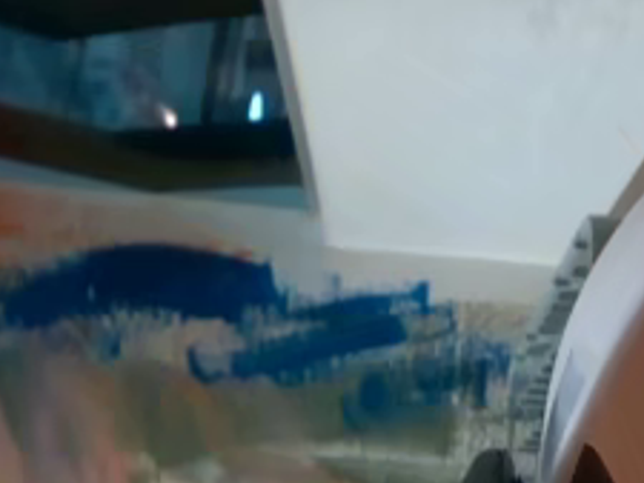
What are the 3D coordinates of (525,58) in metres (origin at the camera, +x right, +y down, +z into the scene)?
(0.173, -0.156, 0.769)

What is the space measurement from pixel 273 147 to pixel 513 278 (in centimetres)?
37.9

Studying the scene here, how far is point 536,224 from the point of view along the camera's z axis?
1145 millimetres

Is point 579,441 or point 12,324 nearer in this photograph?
point 579,441

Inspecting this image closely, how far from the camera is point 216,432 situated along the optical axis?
1268 mm

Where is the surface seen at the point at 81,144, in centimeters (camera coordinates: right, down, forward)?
(-31.6, -13.5, 134.9)

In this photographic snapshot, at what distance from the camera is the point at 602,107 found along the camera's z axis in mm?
820

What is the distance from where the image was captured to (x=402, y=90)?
868mm

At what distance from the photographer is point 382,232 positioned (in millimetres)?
1267

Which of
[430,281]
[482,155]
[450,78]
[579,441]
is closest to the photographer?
[579,441]

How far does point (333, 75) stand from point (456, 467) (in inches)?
23.71

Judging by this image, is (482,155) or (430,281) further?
(430,281)

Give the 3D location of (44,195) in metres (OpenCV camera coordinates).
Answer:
(-0.370, -0.066, 1.382)

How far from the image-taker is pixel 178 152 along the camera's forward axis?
4.325ft

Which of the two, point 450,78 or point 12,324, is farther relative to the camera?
point 12,324

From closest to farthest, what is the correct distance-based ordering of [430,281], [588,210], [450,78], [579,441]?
[579,441], [450,78], [588,210], [430,281]

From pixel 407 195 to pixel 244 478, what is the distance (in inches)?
16.72

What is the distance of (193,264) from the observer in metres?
1.336

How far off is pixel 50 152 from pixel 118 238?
15.7cm

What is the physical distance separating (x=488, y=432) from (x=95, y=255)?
0.582 m

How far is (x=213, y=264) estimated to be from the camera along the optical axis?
133.4 cm

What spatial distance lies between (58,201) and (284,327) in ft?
1.184

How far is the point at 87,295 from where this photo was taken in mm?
1335
